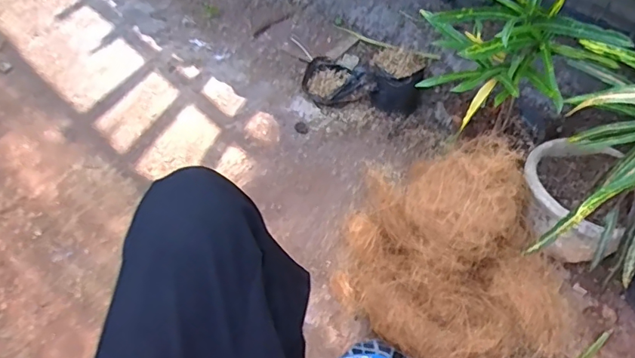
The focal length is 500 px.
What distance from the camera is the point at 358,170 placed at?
103.9 cm

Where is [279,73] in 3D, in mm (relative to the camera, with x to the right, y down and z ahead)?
(-88, -254, 1229)

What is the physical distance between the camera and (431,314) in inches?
29.36

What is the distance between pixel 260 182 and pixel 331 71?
1.110 feet

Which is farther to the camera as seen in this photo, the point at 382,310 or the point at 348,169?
the point at 348,169

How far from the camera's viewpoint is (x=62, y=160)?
105.8 centimetres

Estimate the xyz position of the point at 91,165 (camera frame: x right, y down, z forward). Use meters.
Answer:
(-0.466, -0.027, 1.057)

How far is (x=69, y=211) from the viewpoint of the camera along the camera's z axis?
0.973m

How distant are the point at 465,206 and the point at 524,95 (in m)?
0.545

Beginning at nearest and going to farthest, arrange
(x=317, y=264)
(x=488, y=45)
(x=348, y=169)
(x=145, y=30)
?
(x=488, y=45) < (x=317, y=264) < (x=348, y=169) < (x=145, y=30)

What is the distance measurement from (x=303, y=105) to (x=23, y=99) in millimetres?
645

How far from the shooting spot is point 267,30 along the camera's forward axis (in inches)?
52.69

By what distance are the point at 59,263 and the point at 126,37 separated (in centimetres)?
65.8

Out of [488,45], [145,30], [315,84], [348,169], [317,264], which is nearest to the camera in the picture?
[488,45]

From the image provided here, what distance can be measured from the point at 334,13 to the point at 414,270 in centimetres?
84.9

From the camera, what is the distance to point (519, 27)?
75.9 cm

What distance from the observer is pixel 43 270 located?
89.3 cm

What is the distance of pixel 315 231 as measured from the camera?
37.31 inches

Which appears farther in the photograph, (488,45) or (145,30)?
(145,30)

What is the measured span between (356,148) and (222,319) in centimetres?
71.3

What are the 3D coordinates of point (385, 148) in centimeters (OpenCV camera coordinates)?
(14.9, -6.5, 106.5)

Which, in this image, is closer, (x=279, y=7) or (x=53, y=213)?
(x=53, y=213)

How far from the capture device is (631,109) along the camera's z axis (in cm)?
70.5
